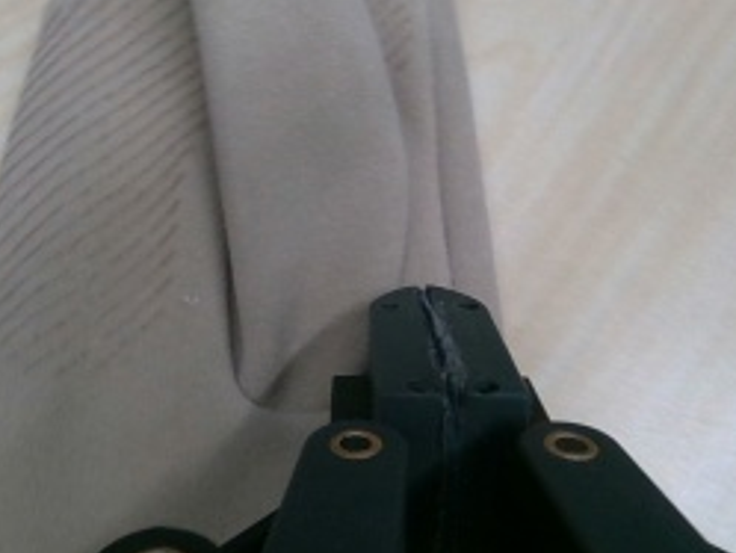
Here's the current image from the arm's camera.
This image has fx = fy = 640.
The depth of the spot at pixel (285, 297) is 101mm.
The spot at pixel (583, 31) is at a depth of 156mm.
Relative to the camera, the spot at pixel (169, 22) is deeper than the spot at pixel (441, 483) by 51mm.
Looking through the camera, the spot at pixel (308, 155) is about 113mm away.
